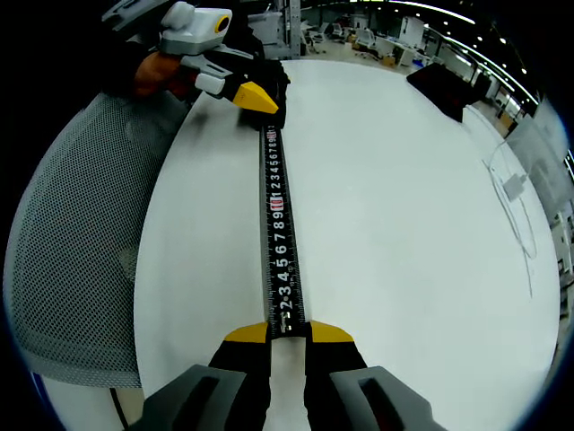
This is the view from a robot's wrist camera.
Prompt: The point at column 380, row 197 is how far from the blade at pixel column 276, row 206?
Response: The straight-line distance between the blade at pixel column 276, row 206 and the point at column 380, row 197 is 102 millimeters.

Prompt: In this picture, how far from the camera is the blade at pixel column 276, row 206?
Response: Relative to the camera, the blade at pixel column 276, row 206 sits at a depth of 151 millimeters.

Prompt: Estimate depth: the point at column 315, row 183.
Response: From the viewpoint of this photo, the point at column 315, row 183 is 175 millimeters away.

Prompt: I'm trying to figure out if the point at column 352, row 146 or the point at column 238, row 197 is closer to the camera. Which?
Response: Of the point at column 352, row 146 and the point at column 238, row 197, the lower depth value goes to the point at column 238, row 197.

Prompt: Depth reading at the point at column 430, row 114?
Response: The point at column 430, row 114 sits 263 millimeters from the camera.

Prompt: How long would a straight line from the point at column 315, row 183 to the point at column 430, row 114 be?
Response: Measured in 3D, the distance from the point at column 315, row 183 to the point at column 430, row 114 is 351 millimeters.

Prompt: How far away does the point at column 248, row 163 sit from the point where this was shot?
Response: Measured from the camera, the point at column 248, row 163 is 187 millimeters away.

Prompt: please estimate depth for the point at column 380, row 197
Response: The point at column 380, row 197 is at a depth of 169 millimeters.

